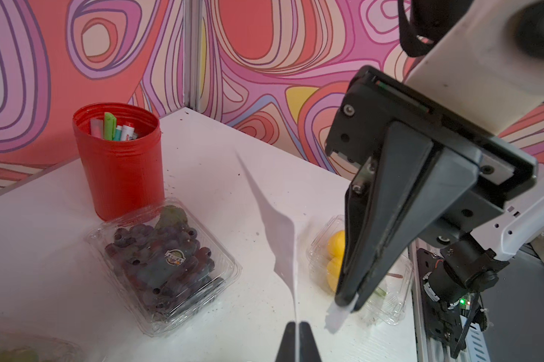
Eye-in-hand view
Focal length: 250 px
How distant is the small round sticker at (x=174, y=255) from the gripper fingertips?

About 289 mm straight-line.

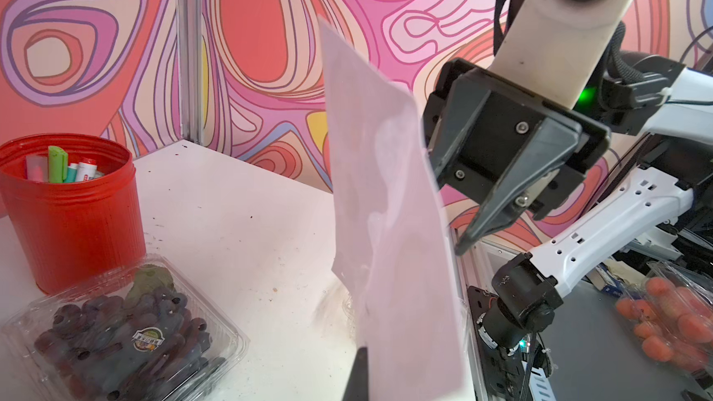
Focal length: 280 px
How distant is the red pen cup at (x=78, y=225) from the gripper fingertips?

About 370 mm straight-line.

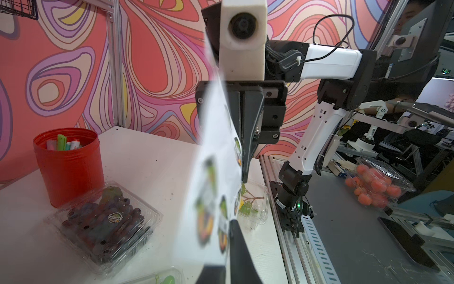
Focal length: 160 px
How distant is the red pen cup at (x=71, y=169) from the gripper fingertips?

About 426 mm straight-line.

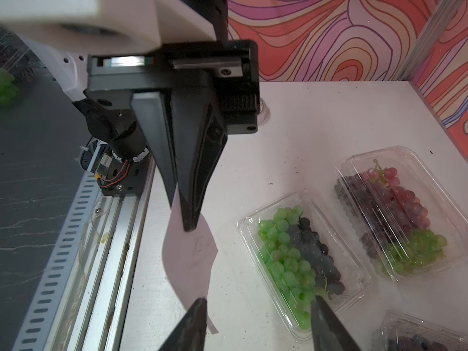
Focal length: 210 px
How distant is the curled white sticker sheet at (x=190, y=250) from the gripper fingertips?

About 66 mm straight-line.

